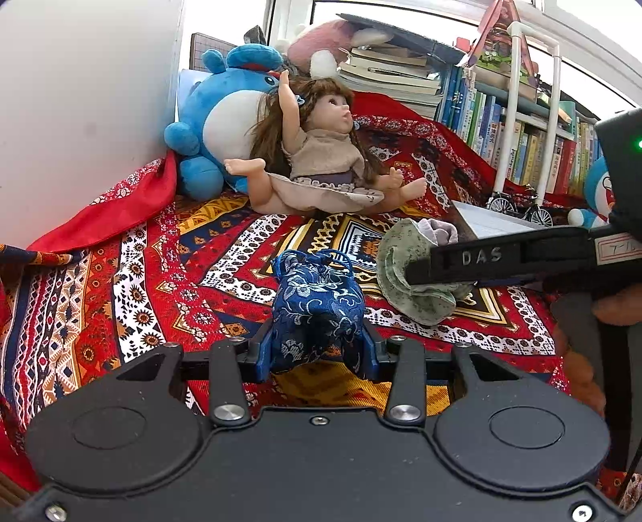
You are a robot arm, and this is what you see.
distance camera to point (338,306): 13 centimeters
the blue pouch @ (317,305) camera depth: 13 centimeters
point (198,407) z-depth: 13 centimeters
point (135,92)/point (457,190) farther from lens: point (457,190)
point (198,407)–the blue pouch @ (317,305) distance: 9 centimeters
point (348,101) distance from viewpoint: 42 centimeters
